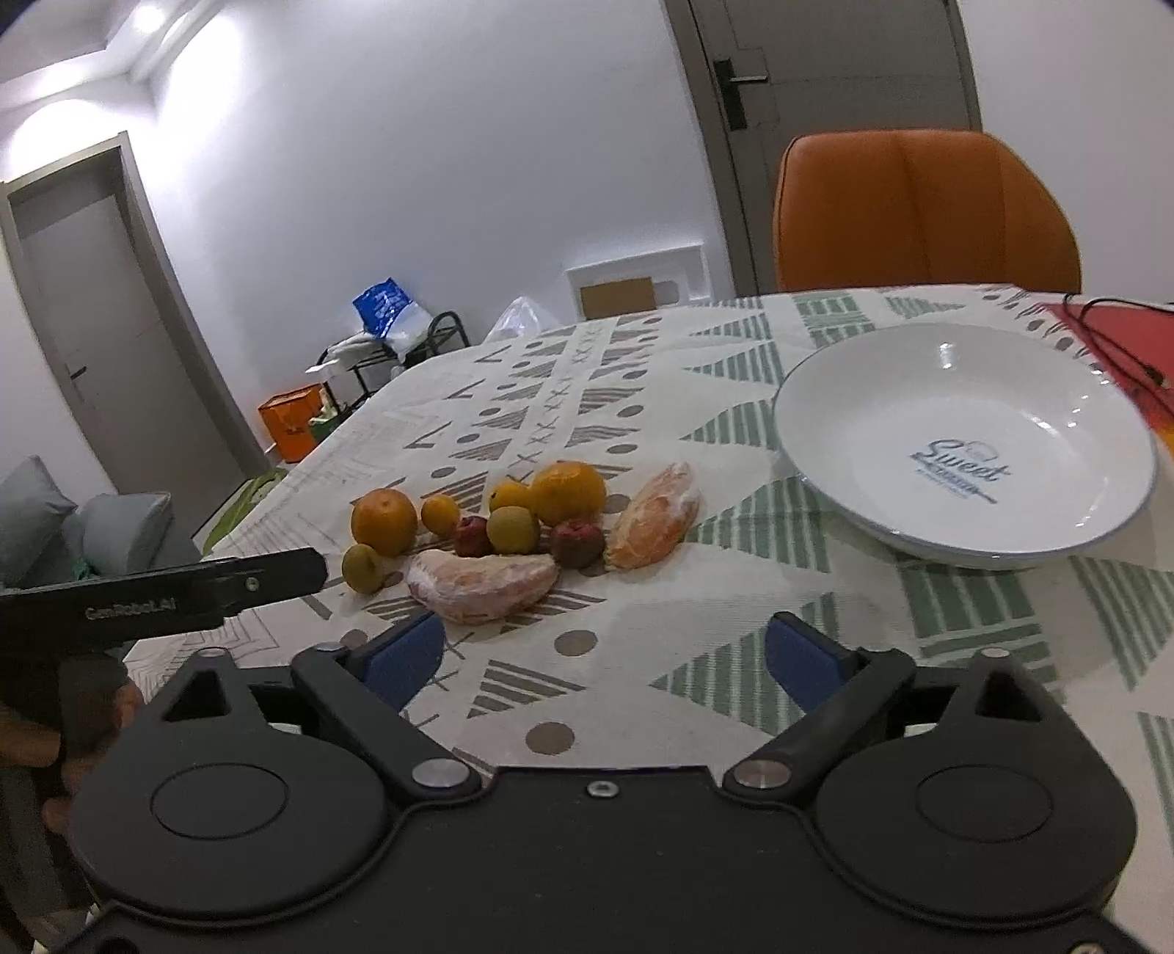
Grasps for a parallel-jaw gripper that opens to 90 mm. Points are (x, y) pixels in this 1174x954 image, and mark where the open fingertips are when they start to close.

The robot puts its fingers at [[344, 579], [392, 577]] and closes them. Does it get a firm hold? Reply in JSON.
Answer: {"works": true}

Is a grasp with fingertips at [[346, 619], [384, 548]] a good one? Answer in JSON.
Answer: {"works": false, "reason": "blocked"}

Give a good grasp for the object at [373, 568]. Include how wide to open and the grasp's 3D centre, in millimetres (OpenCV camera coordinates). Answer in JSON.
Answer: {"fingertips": [[332, 591], [404, 564]], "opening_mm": 49, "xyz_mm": [-135, 53, 291]}

